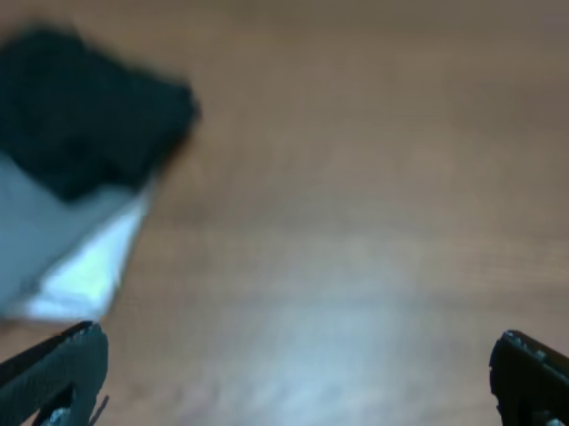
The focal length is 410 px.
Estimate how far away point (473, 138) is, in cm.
55.2
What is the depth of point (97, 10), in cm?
59.3
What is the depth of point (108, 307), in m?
0.39
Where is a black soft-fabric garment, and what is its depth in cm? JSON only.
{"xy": [88, 120], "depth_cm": 37.7}
